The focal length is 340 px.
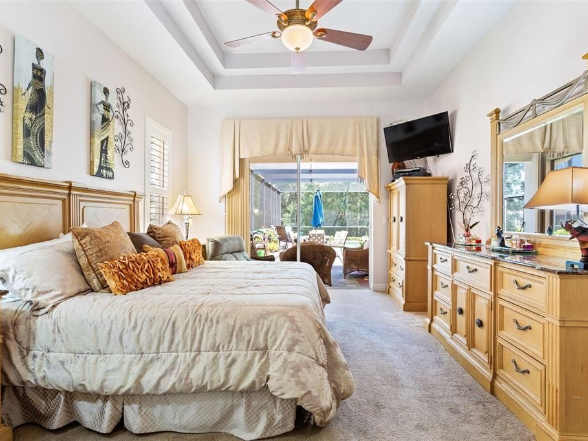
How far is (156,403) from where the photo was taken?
1.78 meters

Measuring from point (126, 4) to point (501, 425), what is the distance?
13.1 feet

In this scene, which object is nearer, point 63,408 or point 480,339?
point 63,408

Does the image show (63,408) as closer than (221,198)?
Yes

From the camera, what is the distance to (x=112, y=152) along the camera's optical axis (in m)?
3.42

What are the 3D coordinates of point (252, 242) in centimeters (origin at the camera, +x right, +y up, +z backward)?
(-67, -36, -554)

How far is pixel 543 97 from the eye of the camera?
2.40 m

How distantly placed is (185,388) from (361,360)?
151 centimetres

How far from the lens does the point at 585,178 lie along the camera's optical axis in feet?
5.74

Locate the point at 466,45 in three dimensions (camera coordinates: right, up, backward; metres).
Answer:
(1.77, 1.81, -3.52)

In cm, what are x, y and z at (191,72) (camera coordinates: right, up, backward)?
(-124, 180, -416)

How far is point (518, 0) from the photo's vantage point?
2.79 metres

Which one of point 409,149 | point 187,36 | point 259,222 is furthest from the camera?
point 259,222

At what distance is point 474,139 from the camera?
3.59 meters

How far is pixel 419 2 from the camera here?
126 inches

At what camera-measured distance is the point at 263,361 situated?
5.53 ft

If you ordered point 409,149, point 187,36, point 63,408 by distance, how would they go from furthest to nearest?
point 409,149
point 187,36
point 63,408

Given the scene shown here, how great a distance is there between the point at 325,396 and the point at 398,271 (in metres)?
3.15

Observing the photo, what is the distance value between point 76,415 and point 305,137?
4285mm

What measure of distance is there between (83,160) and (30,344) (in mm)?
1806

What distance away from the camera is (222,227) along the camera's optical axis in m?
5.41

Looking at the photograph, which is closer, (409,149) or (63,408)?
(63,408)

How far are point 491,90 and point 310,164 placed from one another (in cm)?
280
